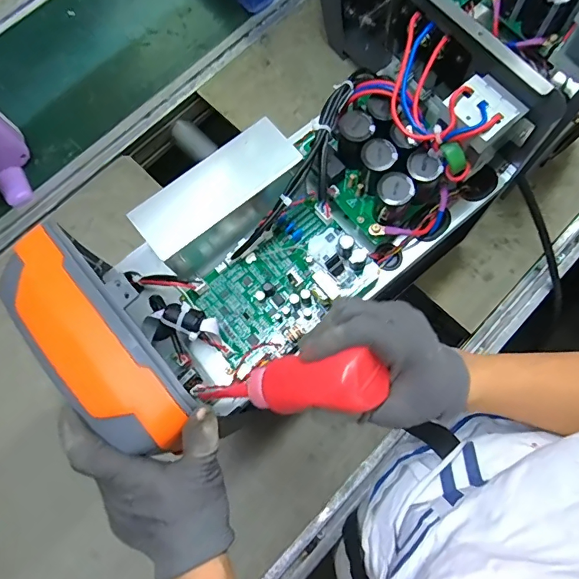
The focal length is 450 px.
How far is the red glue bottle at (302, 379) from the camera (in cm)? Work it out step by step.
Edge pixels: (196, 390), (389, 388)
Actual size: about 13.5 cm
Size in pixels = sqrt((389 - 196)^2 + (390 - 388)^2) = 193 px
Distance from the camera = focal length * actual size / size in pixels = 450 * 13.5 / 193 = 31.5 cm
